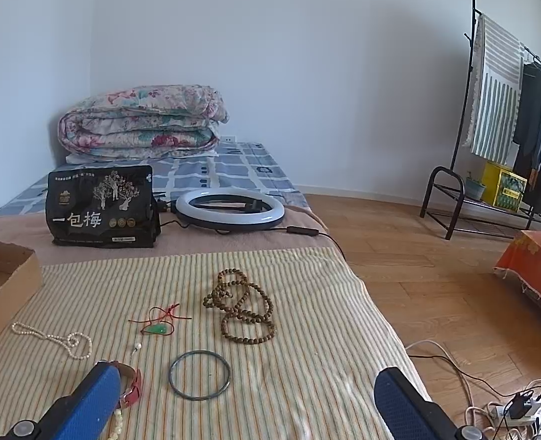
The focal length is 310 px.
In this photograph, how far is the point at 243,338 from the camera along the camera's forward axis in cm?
35.4

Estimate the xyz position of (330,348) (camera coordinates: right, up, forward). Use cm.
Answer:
(7.9, -16.0, 36.2)

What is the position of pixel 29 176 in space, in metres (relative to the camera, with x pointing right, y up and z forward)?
(-0.925, 0.220, 0.928)

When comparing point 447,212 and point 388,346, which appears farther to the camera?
point 447,212

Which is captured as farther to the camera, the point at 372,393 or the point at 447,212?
the point at 447,212

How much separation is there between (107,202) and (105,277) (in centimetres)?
15.8

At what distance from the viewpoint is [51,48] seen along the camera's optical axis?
3.079 feet

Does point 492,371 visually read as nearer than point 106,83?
Yes

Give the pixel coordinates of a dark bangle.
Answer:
(200, 374)

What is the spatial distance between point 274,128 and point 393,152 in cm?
81.7

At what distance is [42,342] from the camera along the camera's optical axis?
0.29 metres

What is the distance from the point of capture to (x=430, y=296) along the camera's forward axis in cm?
108.3

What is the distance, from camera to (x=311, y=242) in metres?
0.63

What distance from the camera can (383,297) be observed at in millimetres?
1053

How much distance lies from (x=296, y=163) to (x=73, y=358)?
1728mm

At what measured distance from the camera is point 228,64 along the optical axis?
157.9 cm

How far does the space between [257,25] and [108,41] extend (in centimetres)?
84.0

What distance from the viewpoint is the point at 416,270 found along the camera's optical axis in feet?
4.13

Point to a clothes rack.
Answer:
(459, 198)
